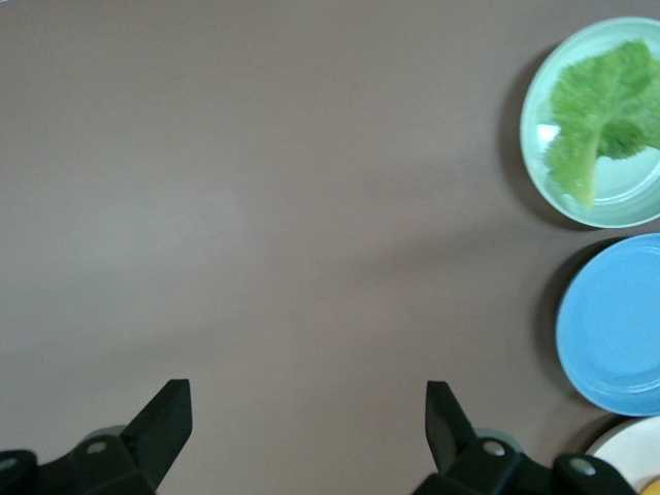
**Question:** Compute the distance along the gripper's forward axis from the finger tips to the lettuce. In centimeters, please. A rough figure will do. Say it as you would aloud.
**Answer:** Twenty-five centimetres.

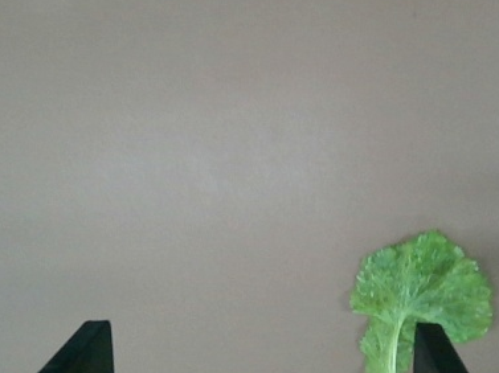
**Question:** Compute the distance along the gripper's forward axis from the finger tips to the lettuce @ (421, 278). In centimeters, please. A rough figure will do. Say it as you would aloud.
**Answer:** Thirty-three centimetres.

